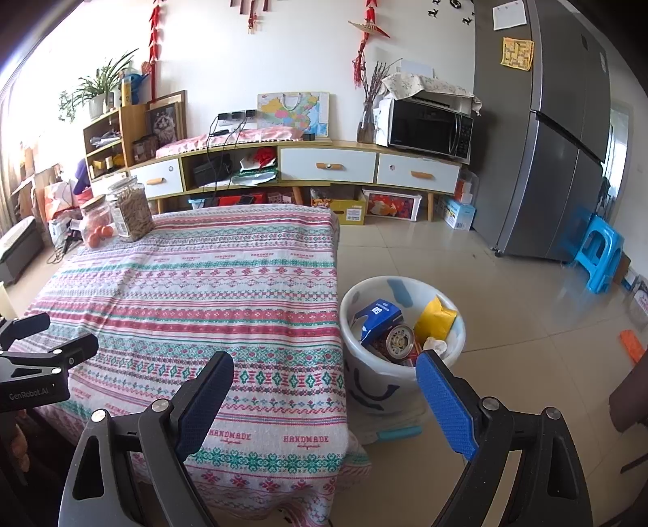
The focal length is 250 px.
### Measure how far the spot at <379, 346> and the spot at <227, 177> are from each other. In meters, please. Roughly is fine. Number only.
1.25

### camera to the spot at <357, 133> distance pls
In meters, please. Roughly is fine. Number only.
1.24

### distance from the spot at <150, 284> to the spot at <316, 102>? In meters, please. Roughly is fine. Number only.
1.32

### Is the spot at <461, 391> set back farther from the camera than the spot at <150, 284>?
No.

### Straight-line distance, the spot at <357, 133> to the spot at <461, 391>? In meters, please. Roughly is fine. Number only.
1.49

### In this picture, how far from the camera is the spot at <227, 177>? In meters, please. Roughly is fine. Number only.
1.19

### How far away does the spot at <504, 294> sit from the point where this was shot? In meters, please. Roughly is fine. Number only.
0.88

### distance camera the spot at <316, 102>
In meters, please. Roughly is fine. Number only.
1.14

